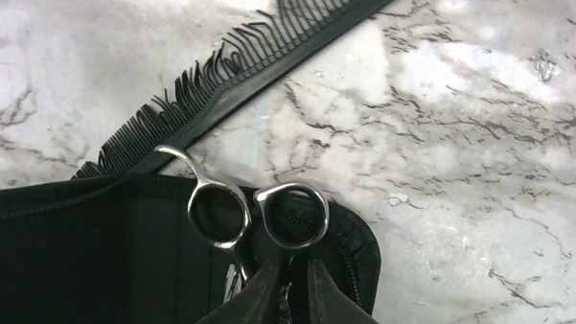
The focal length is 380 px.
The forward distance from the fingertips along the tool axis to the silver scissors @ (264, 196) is 2 centimetres.
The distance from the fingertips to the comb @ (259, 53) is 8 centimetres.
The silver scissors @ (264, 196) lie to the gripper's left.
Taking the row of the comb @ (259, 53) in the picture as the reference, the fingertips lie below it.
